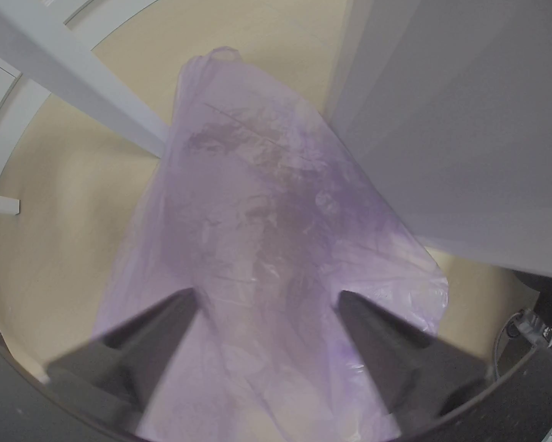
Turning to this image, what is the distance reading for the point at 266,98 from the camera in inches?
7.96

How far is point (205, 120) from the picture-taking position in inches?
7.89

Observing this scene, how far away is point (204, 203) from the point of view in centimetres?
20.1

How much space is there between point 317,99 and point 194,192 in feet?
0.57

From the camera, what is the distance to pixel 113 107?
0.315 feet

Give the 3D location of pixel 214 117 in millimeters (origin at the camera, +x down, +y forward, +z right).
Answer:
(-117, 201, -71)

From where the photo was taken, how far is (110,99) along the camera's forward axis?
89mm

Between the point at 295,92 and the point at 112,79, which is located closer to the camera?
the point at 112,79

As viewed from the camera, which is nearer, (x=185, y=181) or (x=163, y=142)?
(x=163, y=142)

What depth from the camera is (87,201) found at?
0.18 metres

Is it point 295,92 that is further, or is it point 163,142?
point 295,92

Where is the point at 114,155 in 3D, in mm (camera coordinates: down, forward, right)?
(-73, 184, -193)

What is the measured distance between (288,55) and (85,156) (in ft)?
0.97

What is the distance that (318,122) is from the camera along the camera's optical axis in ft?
0.67

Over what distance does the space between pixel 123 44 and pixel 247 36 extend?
0.710ft

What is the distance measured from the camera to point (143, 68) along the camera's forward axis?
190mm

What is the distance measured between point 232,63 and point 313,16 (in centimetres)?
15.0

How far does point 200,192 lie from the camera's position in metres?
0.20

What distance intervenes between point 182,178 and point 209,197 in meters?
0.04

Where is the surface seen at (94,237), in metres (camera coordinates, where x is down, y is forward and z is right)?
(0.027, 0.183, -0.215)

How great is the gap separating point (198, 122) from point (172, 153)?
0.05 m

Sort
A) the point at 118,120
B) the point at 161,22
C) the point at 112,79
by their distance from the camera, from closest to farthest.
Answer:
the point at 112,79
the point at 118,120
the point at 161,22

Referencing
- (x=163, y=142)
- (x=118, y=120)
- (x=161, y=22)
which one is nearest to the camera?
(x=118, y=120)
